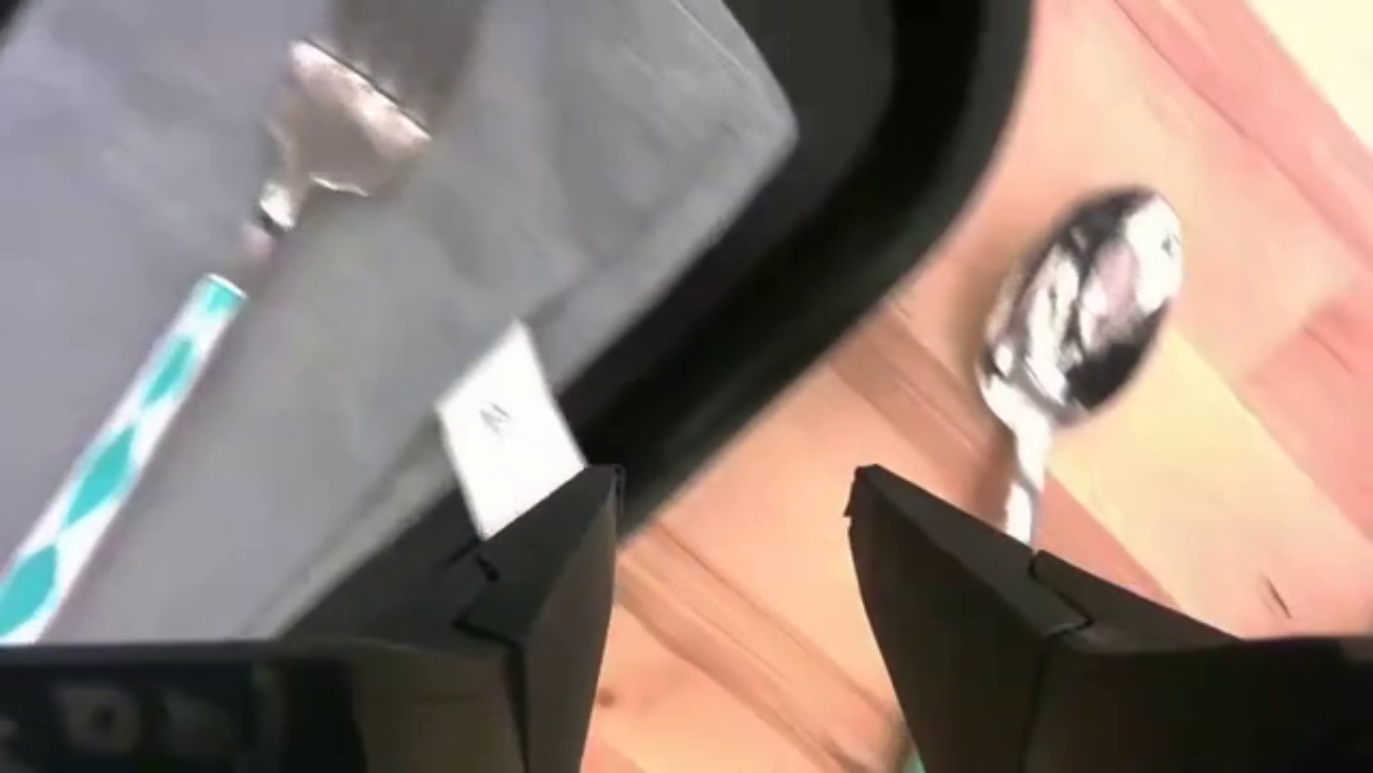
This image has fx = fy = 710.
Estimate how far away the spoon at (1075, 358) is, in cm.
16.3
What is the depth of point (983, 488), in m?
0.174
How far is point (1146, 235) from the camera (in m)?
0.153
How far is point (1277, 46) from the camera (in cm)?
15.5
